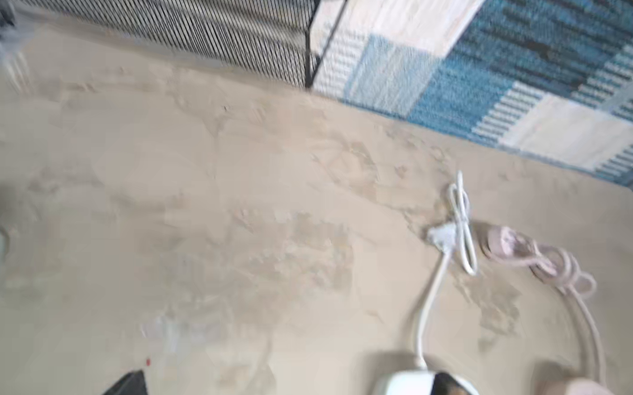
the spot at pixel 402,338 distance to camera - 31 cm
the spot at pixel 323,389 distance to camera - 26 cm
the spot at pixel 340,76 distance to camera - 49 cm
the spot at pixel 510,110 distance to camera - 57 cm
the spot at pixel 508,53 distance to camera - 49 cm
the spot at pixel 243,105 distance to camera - 41 cm
